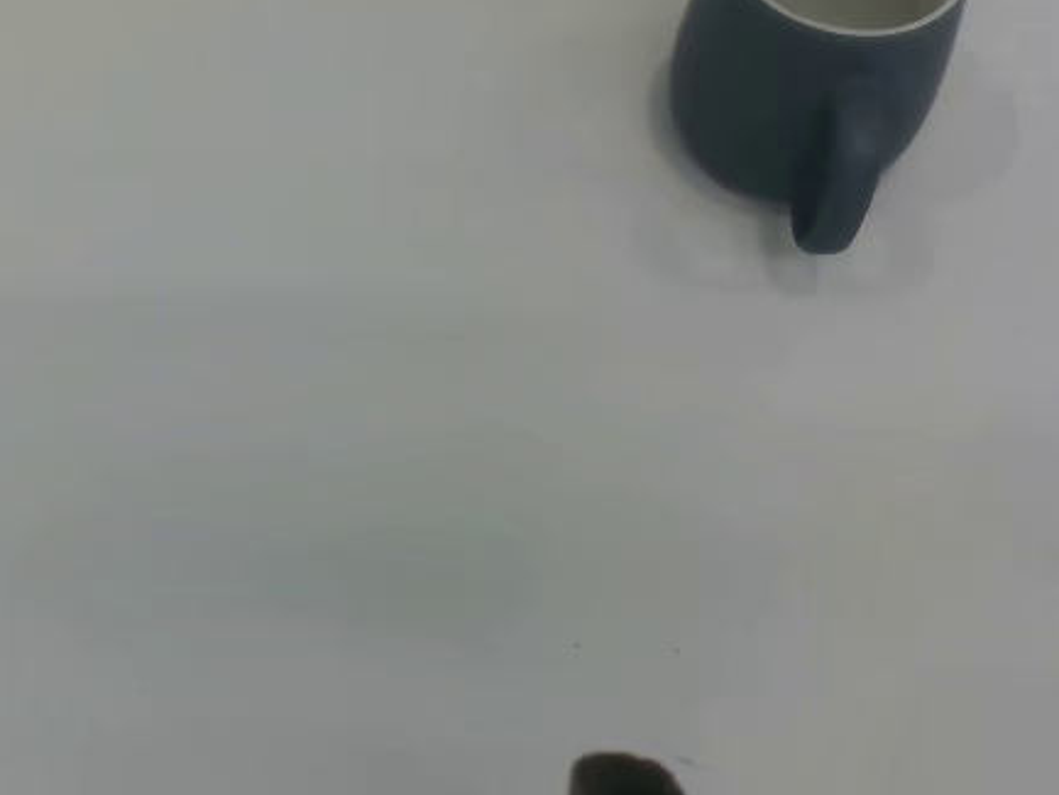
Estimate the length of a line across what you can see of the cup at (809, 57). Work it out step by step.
Actual span ~ 9.2 cm
Edges: (688, 12), (931, 103)
Apparent span = sqrt((931 - 688)**2 + (103 - 12)**2) = 259 px
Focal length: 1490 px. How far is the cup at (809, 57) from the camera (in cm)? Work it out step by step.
Depth = focal length * actual span / apparent span = 1490 * 9.2 / 259 = 52.9 cm
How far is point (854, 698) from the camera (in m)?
0.483
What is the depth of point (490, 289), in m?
0.556
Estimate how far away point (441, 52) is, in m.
0.607
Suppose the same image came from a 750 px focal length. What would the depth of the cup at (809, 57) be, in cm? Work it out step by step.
Depth = focal length * actual span / apparent span = 750 * 9.2 / 259 = 26.6 cm
